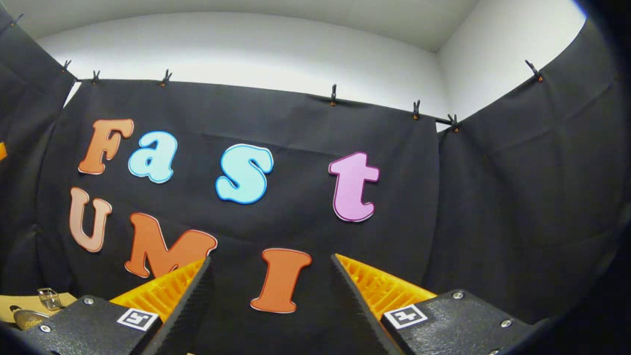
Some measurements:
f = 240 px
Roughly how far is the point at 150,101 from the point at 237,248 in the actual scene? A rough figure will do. 713 millimeters
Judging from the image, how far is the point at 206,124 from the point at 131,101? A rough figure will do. 408 millimeters
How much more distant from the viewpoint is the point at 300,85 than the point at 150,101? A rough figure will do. 802 millimeters
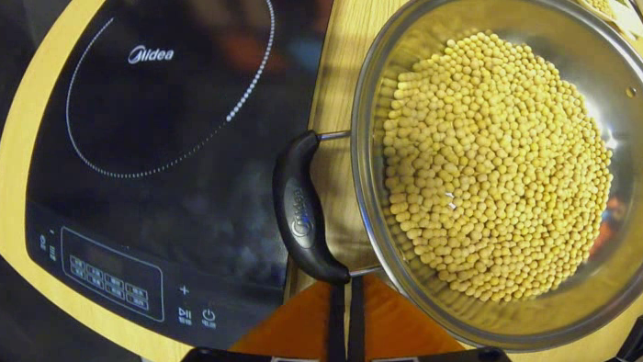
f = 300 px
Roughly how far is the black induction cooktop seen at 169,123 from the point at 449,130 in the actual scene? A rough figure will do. 184 millimeters
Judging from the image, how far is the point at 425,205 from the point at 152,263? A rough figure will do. 177 millimeters
